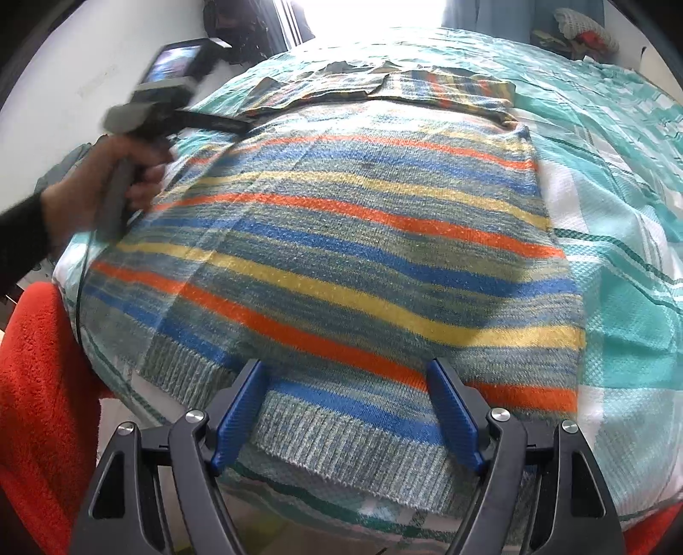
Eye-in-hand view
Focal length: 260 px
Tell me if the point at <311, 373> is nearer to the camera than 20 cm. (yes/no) Yes
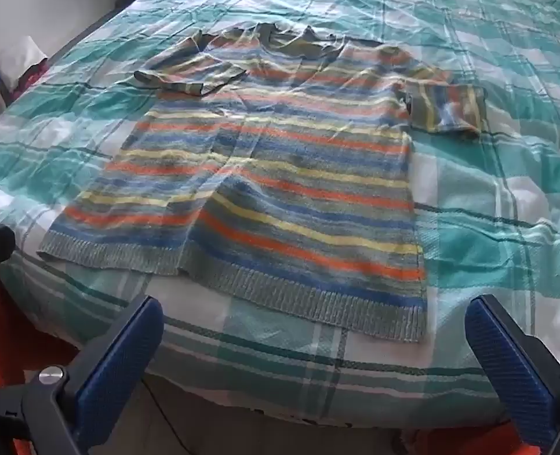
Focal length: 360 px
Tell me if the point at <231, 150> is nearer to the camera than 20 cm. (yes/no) No
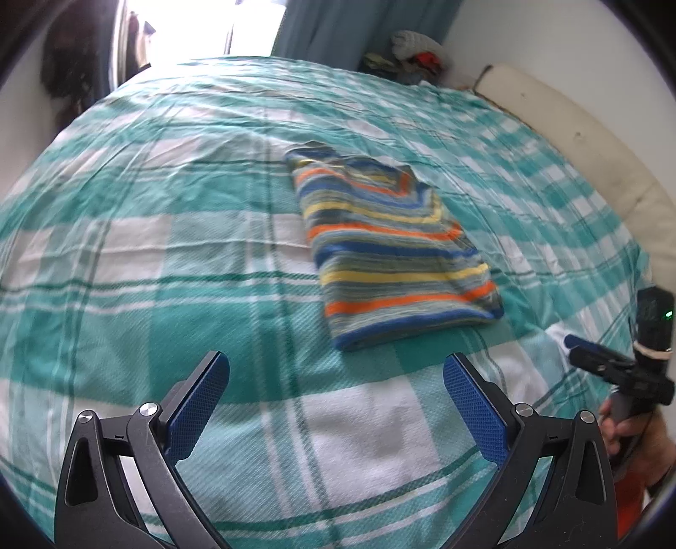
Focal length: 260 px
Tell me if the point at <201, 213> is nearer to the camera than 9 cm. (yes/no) No
